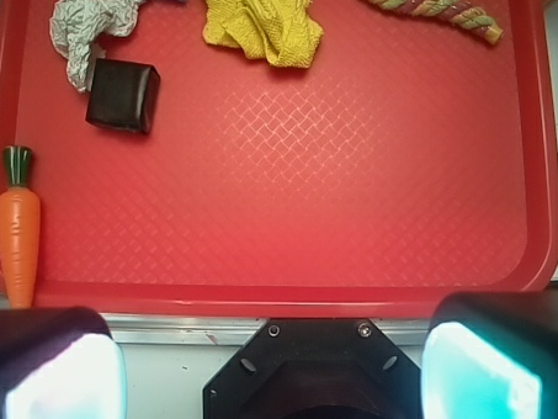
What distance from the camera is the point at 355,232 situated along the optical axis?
0.290 m

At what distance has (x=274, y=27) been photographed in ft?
0.890

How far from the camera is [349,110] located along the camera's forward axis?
0.961ft

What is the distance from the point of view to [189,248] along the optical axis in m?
0.287

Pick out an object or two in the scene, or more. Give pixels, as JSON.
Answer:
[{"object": "yellow cloth", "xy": [259, 14]}]

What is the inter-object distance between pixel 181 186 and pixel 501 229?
23.2 centimetres

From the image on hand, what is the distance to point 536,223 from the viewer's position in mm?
289

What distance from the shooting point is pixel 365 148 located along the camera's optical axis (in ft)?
0.959

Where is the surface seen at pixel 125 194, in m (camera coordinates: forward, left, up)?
(0.288, 0.111, 0.011)

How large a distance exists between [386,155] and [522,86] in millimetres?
116

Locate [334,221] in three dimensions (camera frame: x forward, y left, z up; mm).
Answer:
(290, -39, -8)

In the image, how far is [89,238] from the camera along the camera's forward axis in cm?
28.6

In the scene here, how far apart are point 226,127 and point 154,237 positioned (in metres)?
0.094

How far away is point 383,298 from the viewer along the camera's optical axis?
0.911 feet

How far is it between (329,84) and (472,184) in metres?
0.126
